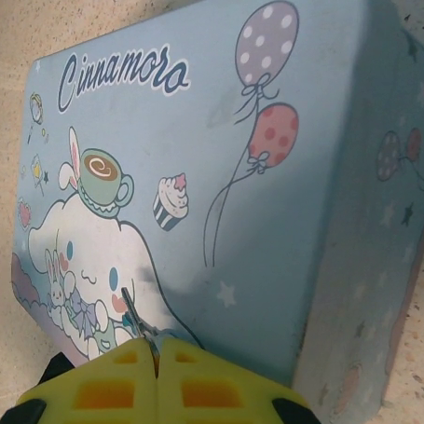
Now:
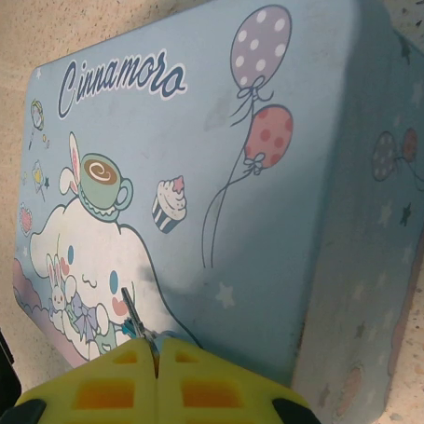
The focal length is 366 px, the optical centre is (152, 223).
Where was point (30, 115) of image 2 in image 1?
[29, 108]
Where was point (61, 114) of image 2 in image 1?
[61, 108]
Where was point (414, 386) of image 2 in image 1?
[404, 373]
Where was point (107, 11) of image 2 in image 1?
[103, 10]
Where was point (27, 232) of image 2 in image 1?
[26, 227]
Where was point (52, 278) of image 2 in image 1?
[51, 273]
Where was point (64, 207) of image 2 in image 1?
[64, 202]
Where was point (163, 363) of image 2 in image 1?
on the gripper
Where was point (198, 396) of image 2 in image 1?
on the gripper
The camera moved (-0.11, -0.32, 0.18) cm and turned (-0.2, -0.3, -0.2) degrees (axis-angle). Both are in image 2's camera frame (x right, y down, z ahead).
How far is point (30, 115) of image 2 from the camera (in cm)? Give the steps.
In image 1: (29, 108)
Lens distortion: small
With the camera's turn undone = (29, 108) rotated by (0.2, 0.3, 0.2) degrees = (31, 106)
Parallax in y = 106 - 115 = -9 px, too small to triangulate
Estimated depth ~ 18.4 cm
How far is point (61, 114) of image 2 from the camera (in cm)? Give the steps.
In image 1: (61, 108)
Lens distortion: small
With the camera's turn undone = (61, 108) rotated by (0.2, 0.3, 0.2) degrees = (63, 106)
Parallax in y = 106 - 114 = -8 px, too small to triangulate
Estimated depth ~ 15.3 cm
